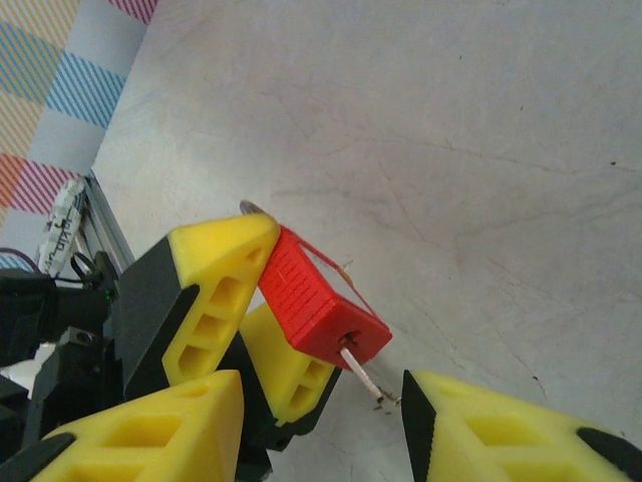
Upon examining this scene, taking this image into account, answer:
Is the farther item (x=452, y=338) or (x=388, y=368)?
(x=388, y=368)

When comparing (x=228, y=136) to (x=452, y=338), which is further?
(x=228, y=136)

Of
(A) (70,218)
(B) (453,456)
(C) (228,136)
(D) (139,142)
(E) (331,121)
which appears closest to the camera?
(B) (453,456)

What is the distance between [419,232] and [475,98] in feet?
0.248

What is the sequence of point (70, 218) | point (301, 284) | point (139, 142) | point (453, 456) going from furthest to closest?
point (70, 218) > point (139, 142) > point (301, 284) > point (453, 456)

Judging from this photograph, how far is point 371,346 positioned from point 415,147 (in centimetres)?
13.4

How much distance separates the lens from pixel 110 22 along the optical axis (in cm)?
56.8

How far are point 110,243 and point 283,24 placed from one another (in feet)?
1.143

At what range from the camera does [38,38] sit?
1.746 feet

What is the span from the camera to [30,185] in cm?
61.5

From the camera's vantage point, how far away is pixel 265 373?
165mm

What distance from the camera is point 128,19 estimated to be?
0.578 meters

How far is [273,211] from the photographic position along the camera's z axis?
0.300 metres

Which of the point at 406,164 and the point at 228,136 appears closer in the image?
the point at 406,164

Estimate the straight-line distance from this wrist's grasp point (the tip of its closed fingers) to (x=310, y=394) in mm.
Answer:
75

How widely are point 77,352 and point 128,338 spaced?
1.16 inches

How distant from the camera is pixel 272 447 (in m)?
0.162

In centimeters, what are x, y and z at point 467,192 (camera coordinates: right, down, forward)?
(7.7, -2.6, 20.0)

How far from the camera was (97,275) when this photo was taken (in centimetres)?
47.9

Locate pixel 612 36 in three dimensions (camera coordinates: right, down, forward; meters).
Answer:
(0.128, -0.089, 0.169)

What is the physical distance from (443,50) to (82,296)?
1.355 feet

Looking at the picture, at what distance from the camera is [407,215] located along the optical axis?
0.727ft

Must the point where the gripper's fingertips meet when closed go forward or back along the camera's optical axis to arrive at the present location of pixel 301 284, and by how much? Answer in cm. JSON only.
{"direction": "forward", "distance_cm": 3.1}

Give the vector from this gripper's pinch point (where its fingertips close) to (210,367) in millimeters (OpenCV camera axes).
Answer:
(-37, 6, 38)

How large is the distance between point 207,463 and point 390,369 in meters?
0.159

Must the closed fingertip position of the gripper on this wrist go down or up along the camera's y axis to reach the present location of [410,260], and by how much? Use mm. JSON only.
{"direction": "up", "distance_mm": 25}

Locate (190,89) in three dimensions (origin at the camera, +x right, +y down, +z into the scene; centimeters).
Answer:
(-13.9, -16.8, 43.2)
